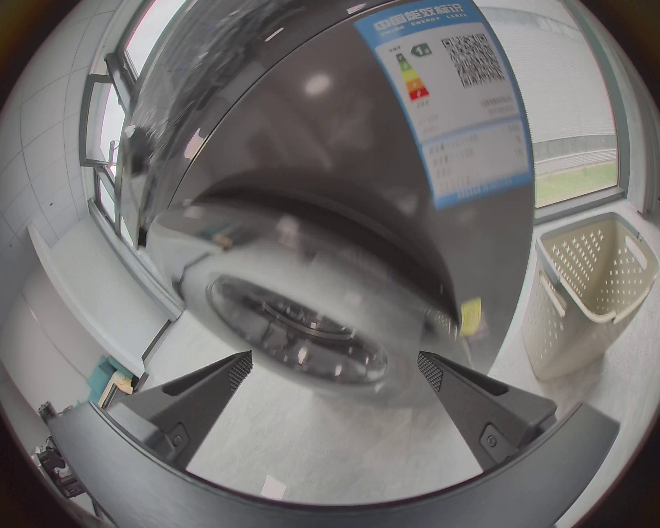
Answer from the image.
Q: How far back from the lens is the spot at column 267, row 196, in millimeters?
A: Maybe 129 mm.
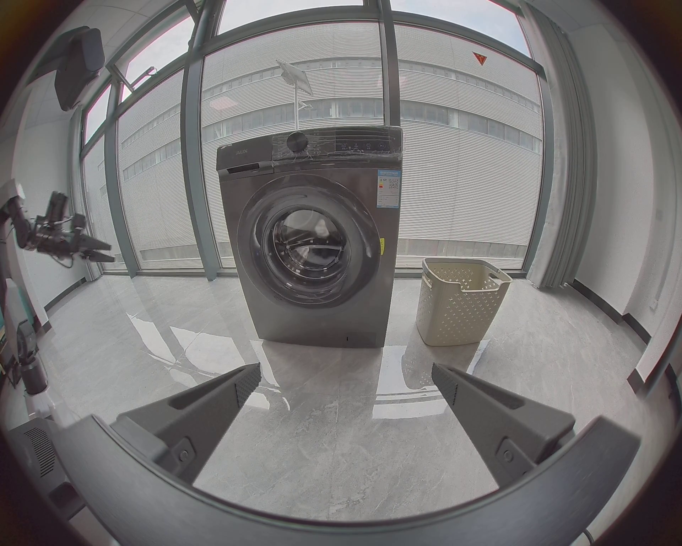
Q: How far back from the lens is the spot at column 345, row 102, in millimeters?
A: Maybe 946 mm.
